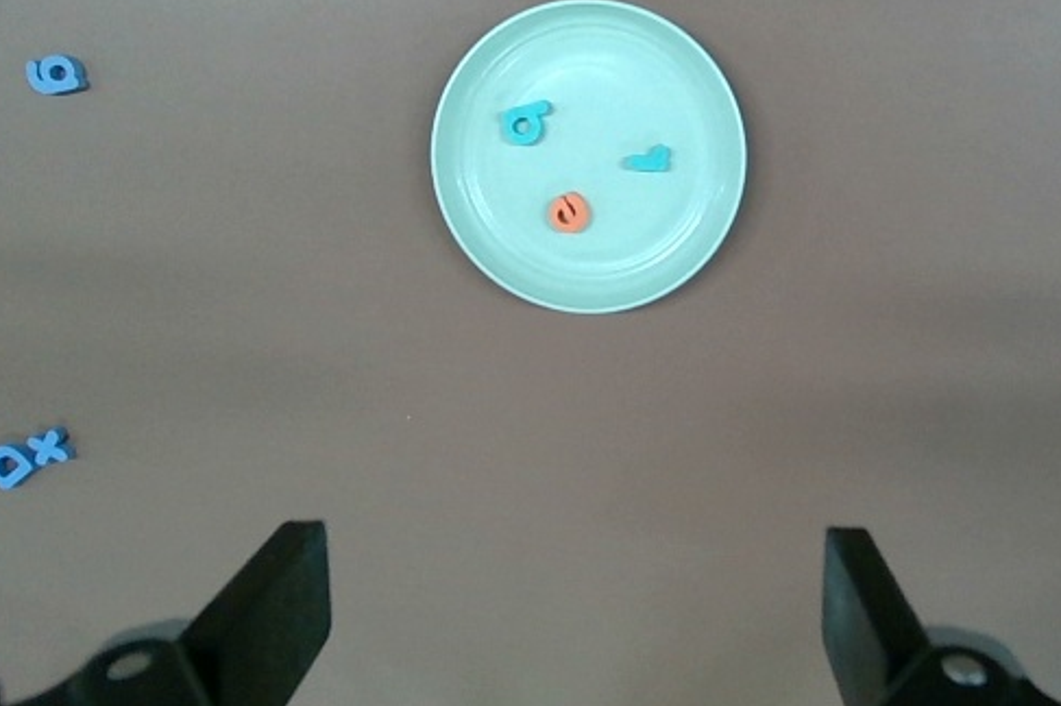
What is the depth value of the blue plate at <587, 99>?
~544 mm
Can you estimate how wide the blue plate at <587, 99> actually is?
~199 mm
